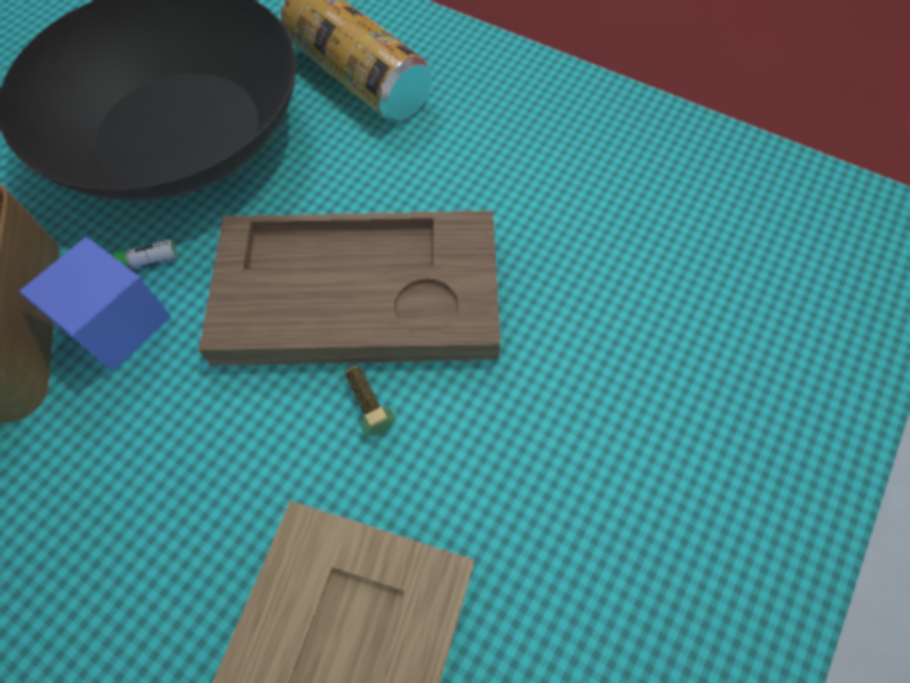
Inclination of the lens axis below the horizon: 63°
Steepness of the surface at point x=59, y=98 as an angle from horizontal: 47°
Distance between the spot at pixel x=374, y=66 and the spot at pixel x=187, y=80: 0.17 m
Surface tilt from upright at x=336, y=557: 89°
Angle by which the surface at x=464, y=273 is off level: 0°
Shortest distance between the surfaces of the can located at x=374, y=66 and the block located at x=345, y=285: 0.10 m
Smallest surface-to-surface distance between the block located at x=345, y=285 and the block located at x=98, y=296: 0.03 m
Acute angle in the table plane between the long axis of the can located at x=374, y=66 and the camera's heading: 42°
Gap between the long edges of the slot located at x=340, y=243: 0.04 m
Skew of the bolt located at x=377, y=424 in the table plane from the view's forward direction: 26°
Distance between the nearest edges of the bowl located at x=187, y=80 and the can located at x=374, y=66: 0.02 m
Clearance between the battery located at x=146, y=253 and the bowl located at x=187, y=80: 0.03 m
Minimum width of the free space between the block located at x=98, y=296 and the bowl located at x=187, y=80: 0.03 m
